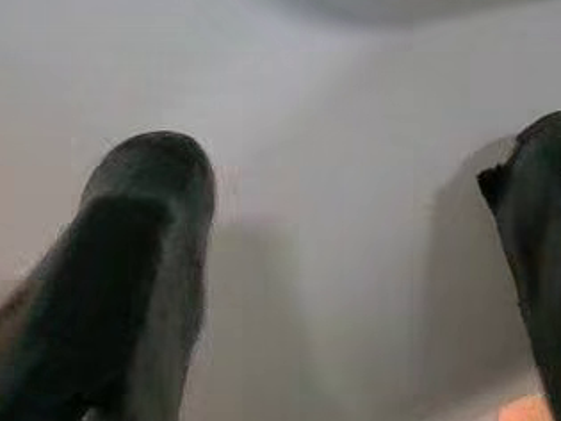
Which of the surface at <549, 211> and the surface at <390, 314> is the camera farther from? Answer in JSON.
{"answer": "surface at <390, 314>"}
From this vantage point, how far off is the surface at <440, 247> in cm? Roughly is fine. Answer in JSON.
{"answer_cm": 11}
How long would a straight line from the surface at <549, 211> to the surface at <440, 247> be in cm? Roughly is fine. Answer in JSON.
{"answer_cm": 3}
Can you measure the surface at <200, 173> to the surface at <410, 300> in cm? Roughly is fine. Answer in JSON.
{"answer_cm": 4}
From the viewpoint of this shot, is the surface at <428, 370> under 4.5 centimeters away? Answer in JSON.
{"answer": false}
How far is the surface at <472, 355> from me, looking through this camera in cm? Roughly is fine. Answer in JSON.
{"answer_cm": 10}
The surface at <200, 173>: less than 6 centimeters from camera? Answer in JSON.
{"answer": false}
